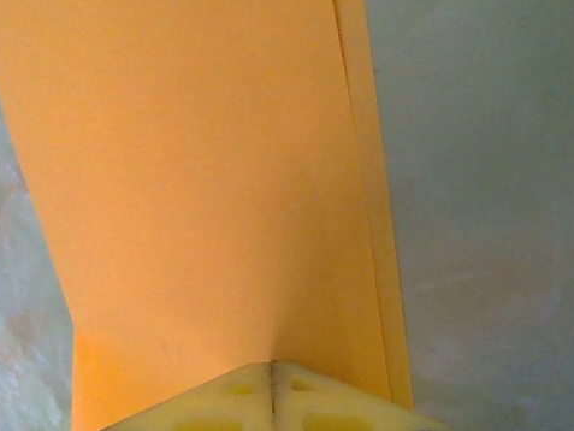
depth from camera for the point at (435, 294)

~7.1 centimetres

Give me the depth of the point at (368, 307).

~7.9 centimetres

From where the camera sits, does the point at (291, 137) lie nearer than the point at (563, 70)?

nope

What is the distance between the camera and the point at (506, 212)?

~6.2 centimetres

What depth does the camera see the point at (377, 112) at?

~6.8 centimetres

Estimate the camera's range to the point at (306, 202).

~7.9 centimetres

